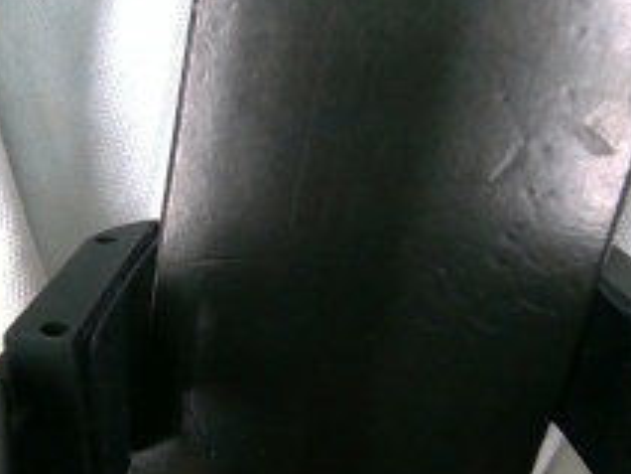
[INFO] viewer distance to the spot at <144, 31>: 0.124 m
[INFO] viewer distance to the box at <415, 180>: 0.064 m
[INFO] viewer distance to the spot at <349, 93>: 0.063 m
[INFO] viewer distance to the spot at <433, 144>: 0.063 m
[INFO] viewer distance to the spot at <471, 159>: 0.063 m
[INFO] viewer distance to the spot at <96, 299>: 0.075 m
